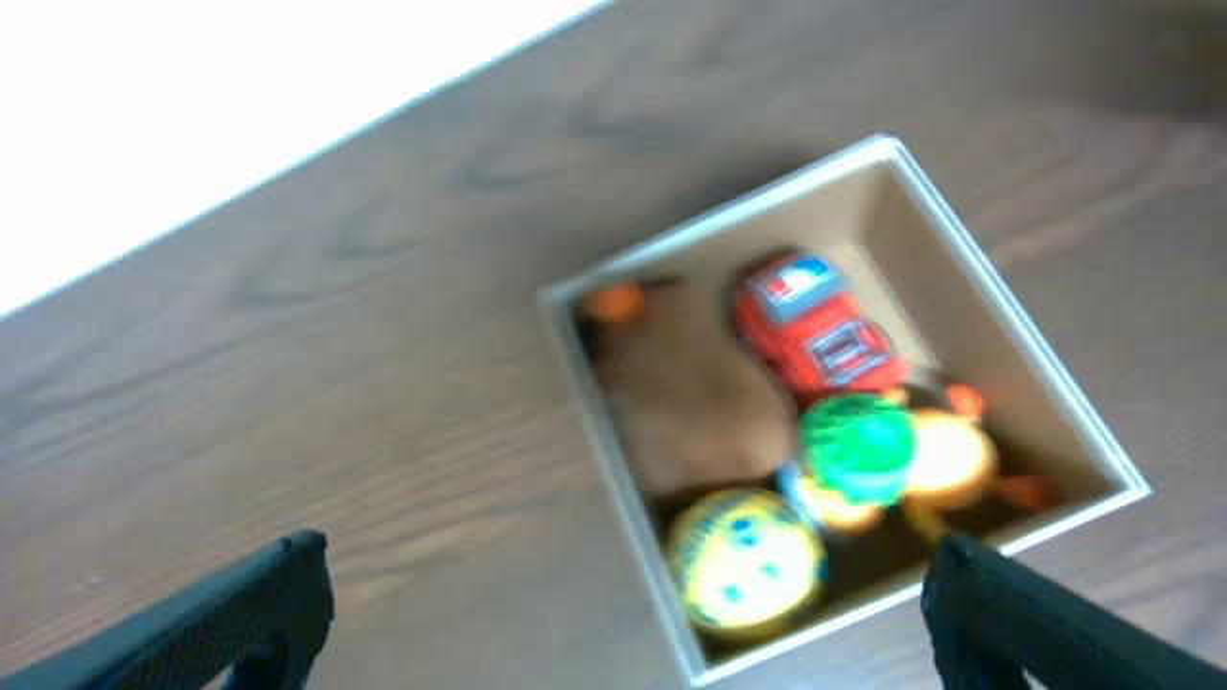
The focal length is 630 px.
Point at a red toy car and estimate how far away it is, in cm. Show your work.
Location: (808, 332)
Endpoints: (762, 267), (852, 389)
Apparent span = sqrt((852 - 762)^2 + (389 - 267)^2) = 152 px
True span ≈ 7.7 cm
Distance from the camera = focal length * true span / apparent span = 630 * 7.7 / 152 = 31.9 cm
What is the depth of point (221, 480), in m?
0.430
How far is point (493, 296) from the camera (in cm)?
43.6
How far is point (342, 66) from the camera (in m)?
0.460
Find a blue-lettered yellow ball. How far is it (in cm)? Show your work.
Location: (742, 549)
Endpoints: (724, 492), (772, 633)
Apparent span = sqrt((772 - 724)^2 + (633 - 492)^2) = 149 px
True span ≈ 6.1 cm
Distance from the camera = focal length * true span / apparent span = 630 * 6.1 / 149 = 25.8 cm
